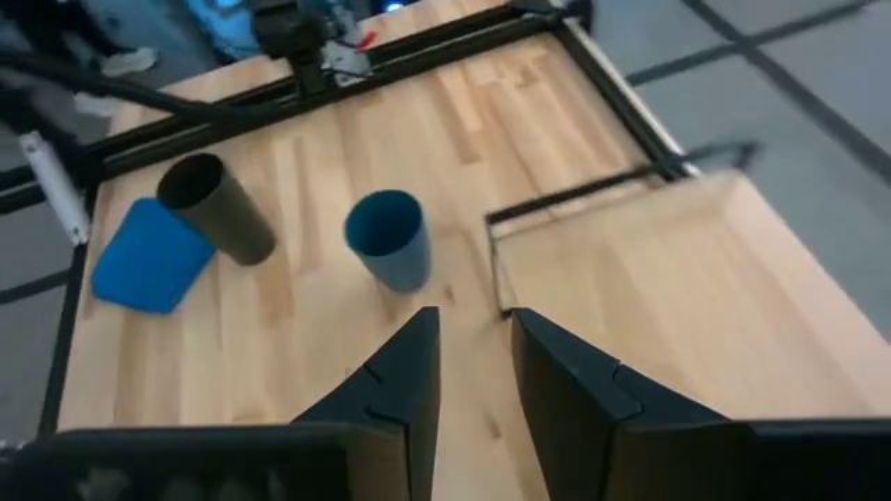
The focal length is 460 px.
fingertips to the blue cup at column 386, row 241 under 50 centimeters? yes
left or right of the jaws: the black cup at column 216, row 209 left
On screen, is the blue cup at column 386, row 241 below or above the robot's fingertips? above
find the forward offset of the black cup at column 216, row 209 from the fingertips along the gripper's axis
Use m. roughly 0.345 meters
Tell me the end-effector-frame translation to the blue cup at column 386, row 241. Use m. 0.073 meters to the left, then 0.112 meters down, then 0.378 meters forward
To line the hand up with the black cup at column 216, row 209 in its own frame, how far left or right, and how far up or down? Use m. 0.239 meters to the left, then 0.066 meters down
